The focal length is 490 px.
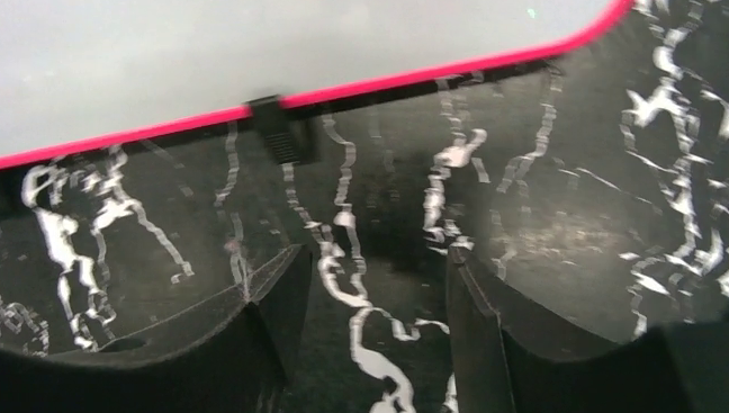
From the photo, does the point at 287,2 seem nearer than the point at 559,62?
Yes

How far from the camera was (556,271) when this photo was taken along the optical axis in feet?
0.685

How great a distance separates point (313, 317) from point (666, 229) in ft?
0.529

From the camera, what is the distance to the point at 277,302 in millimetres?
109

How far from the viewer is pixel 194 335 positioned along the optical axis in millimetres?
82

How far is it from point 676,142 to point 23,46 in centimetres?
24.0

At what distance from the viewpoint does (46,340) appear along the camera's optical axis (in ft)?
0.840

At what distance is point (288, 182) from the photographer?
0.222 meters

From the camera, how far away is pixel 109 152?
0.765 ft

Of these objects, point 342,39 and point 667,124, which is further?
point 667,124

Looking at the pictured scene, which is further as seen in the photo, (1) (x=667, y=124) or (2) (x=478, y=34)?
(1) (x=667, y=124)

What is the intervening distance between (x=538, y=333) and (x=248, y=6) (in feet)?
0.414

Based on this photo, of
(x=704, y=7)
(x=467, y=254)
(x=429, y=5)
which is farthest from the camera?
(x=704, y=7)

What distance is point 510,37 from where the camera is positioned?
161 mm

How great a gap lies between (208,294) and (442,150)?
12.9 centimetres

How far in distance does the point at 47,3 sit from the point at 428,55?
116 millimetres

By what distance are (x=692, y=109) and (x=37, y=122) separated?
25.6 centimetres

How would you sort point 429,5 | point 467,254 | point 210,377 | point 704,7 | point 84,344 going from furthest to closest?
1. point 84,344
2. point 704,7
3. point 429,5
4. point 467,254
5. point 210,377

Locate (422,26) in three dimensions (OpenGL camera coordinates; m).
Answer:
(0.019, 0.059, -0.157)

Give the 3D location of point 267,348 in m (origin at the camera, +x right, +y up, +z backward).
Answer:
(-0.019, -0.029, -0.101)

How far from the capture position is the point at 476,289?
101mm

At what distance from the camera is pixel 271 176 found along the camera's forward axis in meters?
0.222

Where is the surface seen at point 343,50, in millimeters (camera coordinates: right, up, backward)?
(-7, 53, -165)
